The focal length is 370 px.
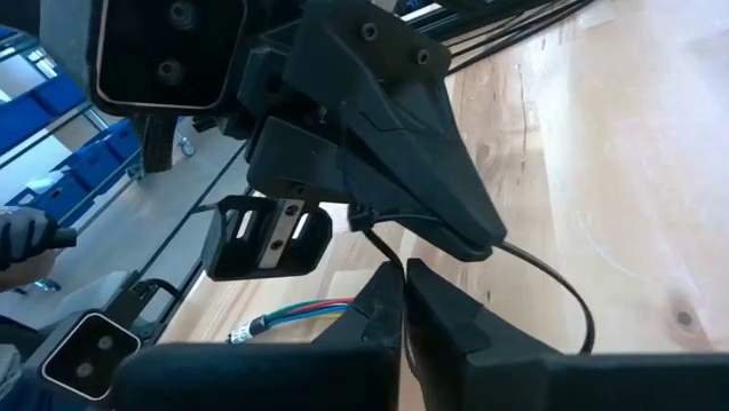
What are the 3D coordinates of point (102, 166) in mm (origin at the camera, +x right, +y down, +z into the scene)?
(-2044, -303, 2882)

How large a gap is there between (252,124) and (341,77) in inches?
1.99

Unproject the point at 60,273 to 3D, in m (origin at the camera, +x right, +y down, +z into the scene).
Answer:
(-2.236, 0.496, 2.705)

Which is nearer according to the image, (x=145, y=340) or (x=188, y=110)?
(x=188, y=110)

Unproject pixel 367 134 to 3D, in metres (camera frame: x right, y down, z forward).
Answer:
(0.001, -0.020, 0.107)

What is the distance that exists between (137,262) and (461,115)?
8.053 ft

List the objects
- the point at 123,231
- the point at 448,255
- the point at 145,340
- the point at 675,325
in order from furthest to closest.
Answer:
the point at 123,231, the point at 145,340, the point at 448,255, the point at 675,325

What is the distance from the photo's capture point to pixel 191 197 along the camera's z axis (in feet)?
8.573

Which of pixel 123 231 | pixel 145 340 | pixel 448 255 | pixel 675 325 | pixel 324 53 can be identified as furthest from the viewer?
pixel 123 231

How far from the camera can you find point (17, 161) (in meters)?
2.688

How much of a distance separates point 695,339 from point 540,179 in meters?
0.111

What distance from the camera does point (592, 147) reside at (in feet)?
0.728

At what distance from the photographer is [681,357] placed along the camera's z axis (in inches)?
1.40

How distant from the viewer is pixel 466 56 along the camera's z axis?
39.0cm

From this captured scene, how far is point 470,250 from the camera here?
9.1 cm

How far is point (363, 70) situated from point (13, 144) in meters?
3.322

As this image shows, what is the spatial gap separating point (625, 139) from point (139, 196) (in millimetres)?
3597

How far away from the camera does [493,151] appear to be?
260mm

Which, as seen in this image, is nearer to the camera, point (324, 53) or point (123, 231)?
point (324, 53)

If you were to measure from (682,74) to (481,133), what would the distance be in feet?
0.412

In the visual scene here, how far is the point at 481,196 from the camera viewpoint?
97 millimetres

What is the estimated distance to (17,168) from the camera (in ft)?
8.854
